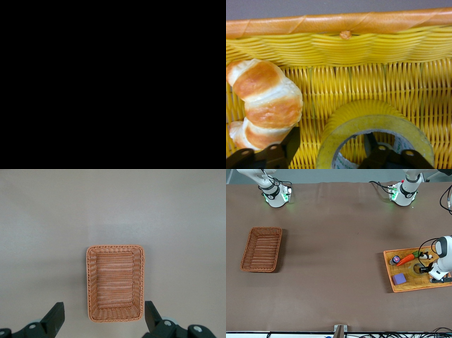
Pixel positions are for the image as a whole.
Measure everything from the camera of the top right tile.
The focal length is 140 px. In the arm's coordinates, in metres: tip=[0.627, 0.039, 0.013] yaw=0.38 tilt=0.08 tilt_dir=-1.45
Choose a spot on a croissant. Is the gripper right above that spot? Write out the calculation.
Croissant: pixel (264, 105)
Where the gripper would land: (331, 137)
Offset right in the picture: about -0.055 m
Offset up in the picture: about 0.052 m
Picture right, in the arm's axes = (cos(yaw), sin(yaw)) = (cos(0.38), sin(0.38)) = (0.929, 0.371)
Picture up, in the arm's axes = (-sin(yaw), cos(yaw)) = (-0.371, 0.929)
Move = offset right * picture right + offset up * picture up = -0.055 * (0.929, 0.371) + 0.052 * (-0.371, 0.929) = (-0.070, 0.028) m
New position = tip + move = (0.627, 0.039) + (-0.070, 0.028) = (0.557, 0.067) m
Length of the move = sqrt((-0.070)^2 + 0.028^2) = 0.075 m
Lined up (within 0.02 m)? 0.075 >= 0.02, so no
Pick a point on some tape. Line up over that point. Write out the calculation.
Tape: pixel (367, 121)
Where the gripper would land: (331, 137)
Offset right in the picture: about 0.037 m
Offset up in the picture: about 0.036 m
Picture right, in the arm's axes = (cos(yaw), sin(yaw)) = (cos(0.38), sin(0.38)) = (0.929, 0.371)
Picture up, in the arm's axes = (-sin(yaw), cos(yaw)) = (-0.371, 0.929)
Move = offset right * picture right + offset up * picture up = 0.037 * (0.929, 0.371) + 0.036 * (-0.371, 0.929) = (0.021, 0.047) m
New position = tip + move = (0.627, 0.039) + (0.021, 0.047) = (0.648, 0.086) m
Length of the move = sqrt(0.021^2 + 0.047^2) = 0.051 m
Lined up before the move (within 0.02 m)? 0.051 >= 0.02, so no
